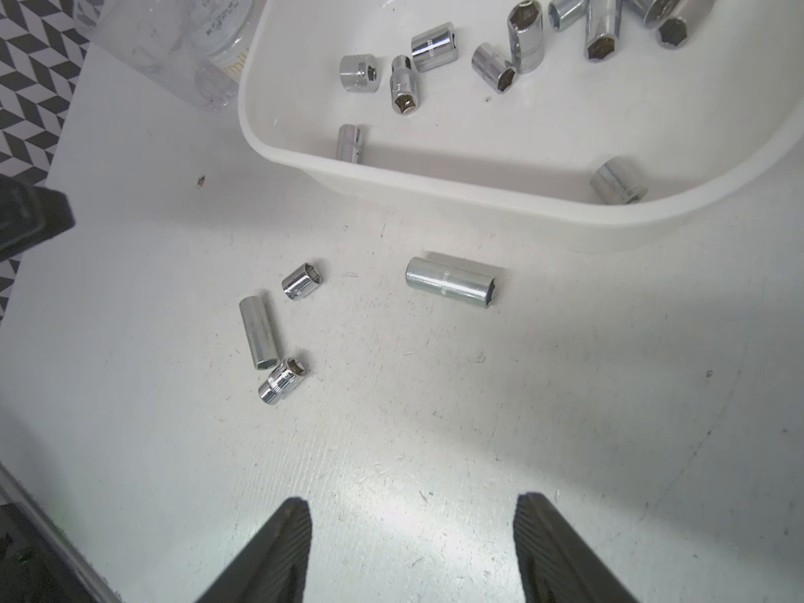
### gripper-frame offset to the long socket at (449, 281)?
right: 1.2 in, up: 0.9 in and forward: 4.1 in

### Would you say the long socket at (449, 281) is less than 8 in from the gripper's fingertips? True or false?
true

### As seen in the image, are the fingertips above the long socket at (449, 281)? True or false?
false

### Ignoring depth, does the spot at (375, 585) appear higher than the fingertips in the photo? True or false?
false

